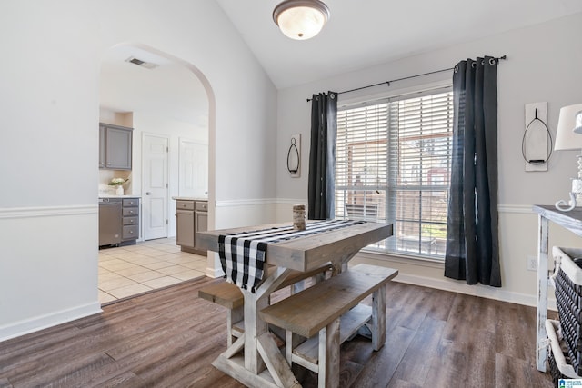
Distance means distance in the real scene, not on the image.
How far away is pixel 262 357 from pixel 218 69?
9.75 ft

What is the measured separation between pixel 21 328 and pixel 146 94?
380 centimetres

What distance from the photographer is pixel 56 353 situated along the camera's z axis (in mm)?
1851

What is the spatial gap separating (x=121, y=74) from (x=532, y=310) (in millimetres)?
5279

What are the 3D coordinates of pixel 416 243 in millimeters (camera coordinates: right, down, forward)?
(1318, 518, 3244)

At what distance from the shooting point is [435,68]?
307cm

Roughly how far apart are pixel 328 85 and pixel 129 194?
13.3 feet

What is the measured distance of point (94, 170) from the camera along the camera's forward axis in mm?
2426

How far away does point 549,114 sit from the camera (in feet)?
8.36

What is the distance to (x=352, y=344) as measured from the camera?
1.99m

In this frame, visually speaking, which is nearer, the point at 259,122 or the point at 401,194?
the point at 401,194

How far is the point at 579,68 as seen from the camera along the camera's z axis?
2447 mm

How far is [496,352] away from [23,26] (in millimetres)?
3692

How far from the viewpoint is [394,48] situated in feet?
10.5

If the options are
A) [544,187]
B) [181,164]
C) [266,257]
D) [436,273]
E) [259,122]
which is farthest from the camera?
[181,164]

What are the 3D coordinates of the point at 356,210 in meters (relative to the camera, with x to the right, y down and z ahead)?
(0.77, 0.19, 3.66)

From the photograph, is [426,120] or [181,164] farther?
[181,164]

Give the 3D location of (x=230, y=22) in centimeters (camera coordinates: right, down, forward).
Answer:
(-70, -198, 354)

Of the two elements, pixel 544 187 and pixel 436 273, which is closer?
pixel 544 187

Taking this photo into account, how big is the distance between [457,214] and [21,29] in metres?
3.66

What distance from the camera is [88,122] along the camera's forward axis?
2371 millimetres

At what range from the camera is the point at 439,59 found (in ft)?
10.0

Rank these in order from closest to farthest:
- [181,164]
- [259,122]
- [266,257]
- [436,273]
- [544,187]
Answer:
[266,257]
[544,187]
[436,273]
[259,122]
[181,164]
